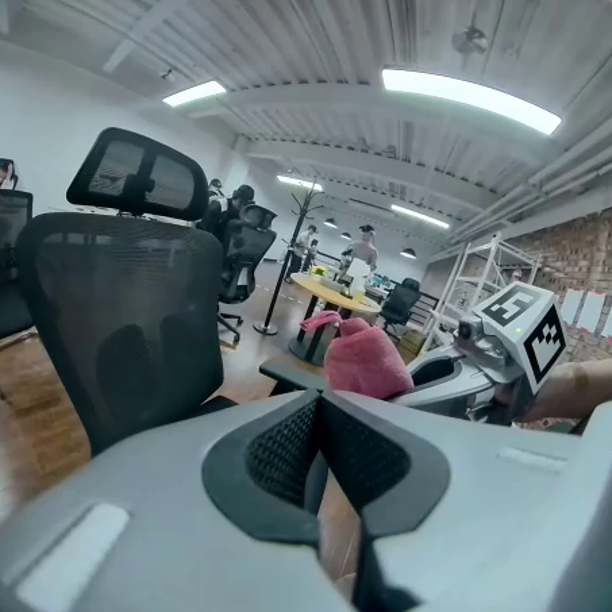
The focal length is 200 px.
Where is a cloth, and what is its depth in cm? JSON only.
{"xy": [361, 360], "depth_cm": 18.1}
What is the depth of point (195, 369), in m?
0.461
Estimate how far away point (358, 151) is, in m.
3.023
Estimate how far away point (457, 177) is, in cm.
255.4
